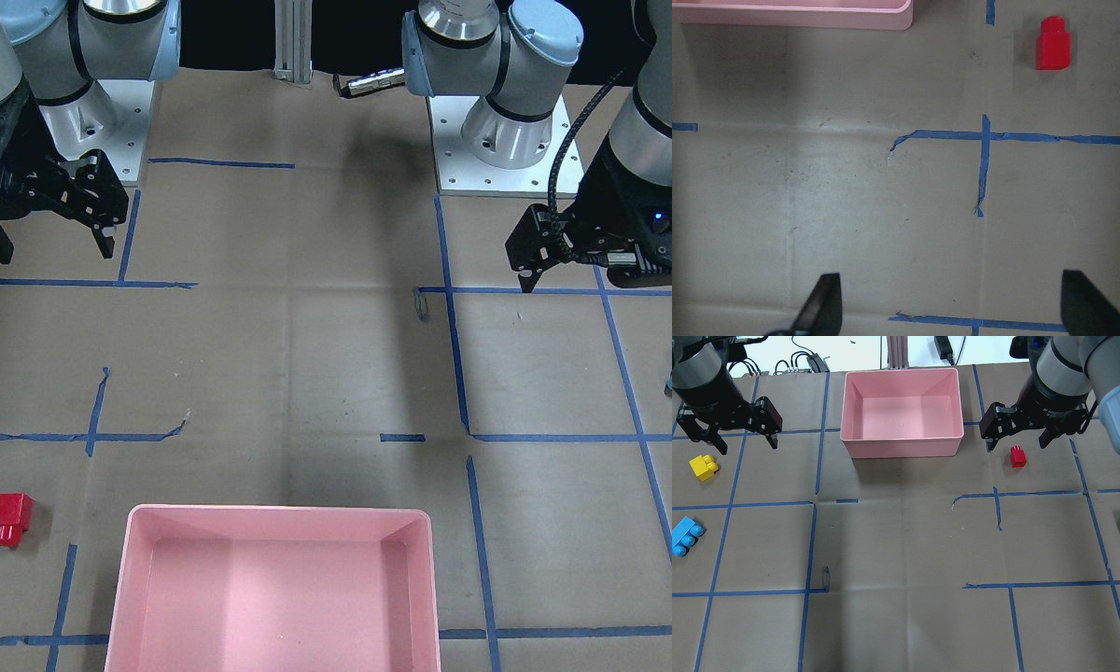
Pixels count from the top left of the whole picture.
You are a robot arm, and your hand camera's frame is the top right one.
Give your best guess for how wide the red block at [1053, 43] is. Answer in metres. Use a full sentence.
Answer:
Measured across, the red block at [1053, 43] comes to 0.037 metres.
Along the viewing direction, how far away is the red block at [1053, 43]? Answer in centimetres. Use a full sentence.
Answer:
From the viewpoint of this photo, the red block at [1053, 43] is 40.2 centimetres away.
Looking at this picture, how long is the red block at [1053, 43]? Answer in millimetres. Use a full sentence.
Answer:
The estimated length of the red block at [1053, 43] is 61 millimetres.
